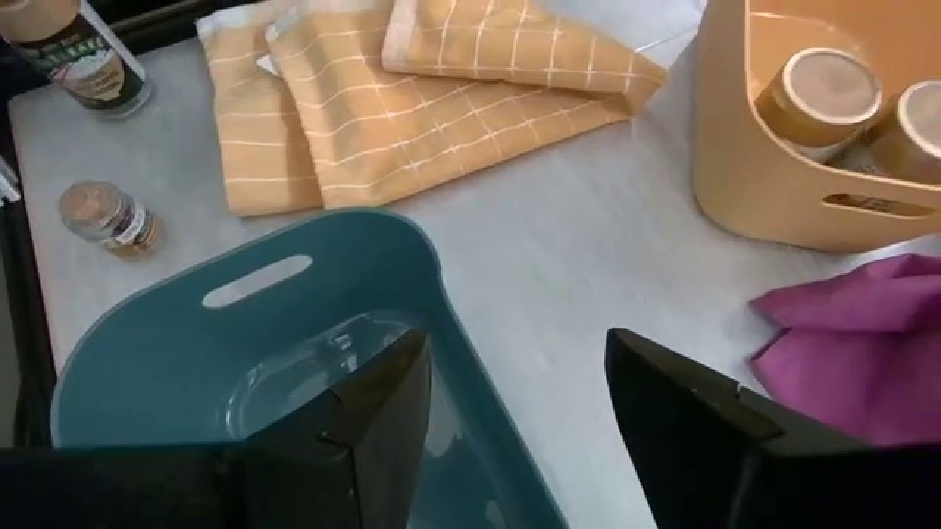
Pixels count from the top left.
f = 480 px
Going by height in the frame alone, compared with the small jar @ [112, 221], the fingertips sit lower.
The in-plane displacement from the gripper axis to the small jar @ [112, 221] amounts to 26.2 cm left and 2.9 cm down.
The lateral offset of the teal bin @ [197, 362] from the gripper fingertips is 17.8 cm left.
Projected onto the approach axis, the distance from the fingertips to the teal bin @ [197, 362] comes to 14.6 cm.
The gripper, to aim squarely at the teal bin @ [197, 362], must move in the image down.
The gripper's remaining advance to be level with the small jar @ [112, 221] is 21.6 cm.
